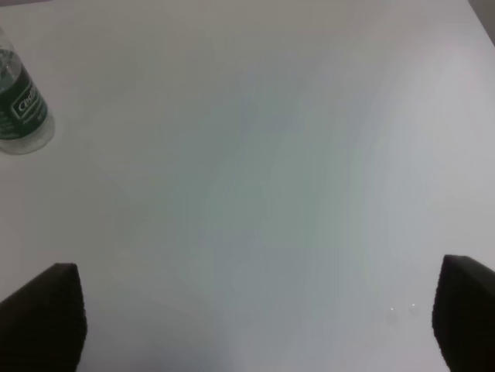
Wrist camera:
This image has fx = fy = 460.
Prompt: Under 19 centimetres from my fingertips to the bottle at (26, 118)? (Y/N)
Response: N

